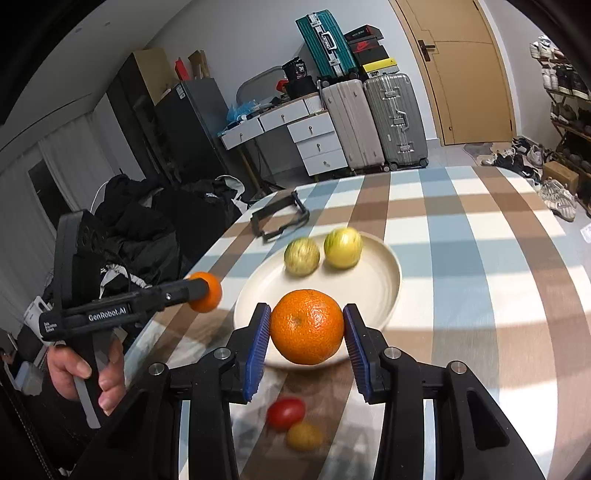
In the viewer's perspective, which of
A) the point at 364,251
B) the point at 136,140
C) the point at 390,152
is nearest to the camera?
the point at 364,251

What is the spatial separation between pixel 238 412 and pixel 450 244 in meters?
0.311

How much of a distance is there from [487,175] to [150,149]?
10.216 ft

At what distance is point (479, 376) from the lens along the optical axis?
0.125 meters

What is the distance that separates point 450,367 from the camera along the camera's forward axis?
6.7cm

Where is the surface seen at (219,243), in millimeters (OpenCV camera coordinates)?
(-203, -28, 506)

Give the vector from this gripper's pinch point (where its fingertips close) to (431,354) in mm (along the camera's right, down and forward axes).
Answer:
(108, 49, 33)

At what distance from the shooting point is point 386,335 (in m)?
0.197

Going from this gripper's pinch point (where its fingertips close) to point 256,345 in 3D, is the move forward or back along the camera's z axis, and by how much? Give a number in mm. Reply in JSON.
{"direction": "back", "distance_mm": 39}

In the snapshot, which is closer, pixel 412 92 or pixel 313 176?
pixel 412 92

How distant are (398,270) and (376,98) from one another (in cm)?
157.0

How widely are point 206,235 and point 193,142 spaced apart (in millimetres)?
1646

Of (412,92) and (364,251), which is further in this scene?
(412,92)

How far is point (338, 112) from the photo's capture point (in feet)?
4.607

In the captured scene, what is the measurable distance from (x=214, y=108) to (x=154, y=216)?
5.968 ft

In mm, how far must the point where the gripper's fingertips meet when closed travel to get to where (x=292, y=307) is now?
17

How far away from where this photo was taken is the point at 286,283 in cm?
30.3

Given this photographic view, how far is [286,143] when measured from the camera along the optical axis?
2.144 m

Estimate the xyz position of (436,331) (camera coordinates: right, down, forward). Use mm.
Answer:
(120, 70, 177)

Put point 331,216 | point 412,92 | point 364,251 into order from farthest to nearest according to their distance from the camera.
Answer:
point 412,92
point 331,216
point 364,251

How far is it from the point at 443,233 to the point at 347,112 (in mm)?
1510

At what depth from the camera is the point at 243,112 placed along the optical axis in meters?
1.772

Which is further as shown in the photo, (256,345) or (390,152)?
(390,152)

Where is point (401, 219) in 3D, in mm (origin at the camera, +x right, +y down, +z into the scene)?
(147, -55, 326)

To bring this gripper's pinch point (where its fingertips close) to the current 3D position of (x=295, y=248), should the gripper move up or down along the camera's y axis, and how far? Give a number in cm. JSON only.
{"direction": "up", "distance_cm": 4.6}

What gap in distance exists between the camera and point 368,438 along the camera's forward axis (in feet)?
0.418

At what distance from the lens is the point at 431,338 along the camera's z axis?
0.569 feet
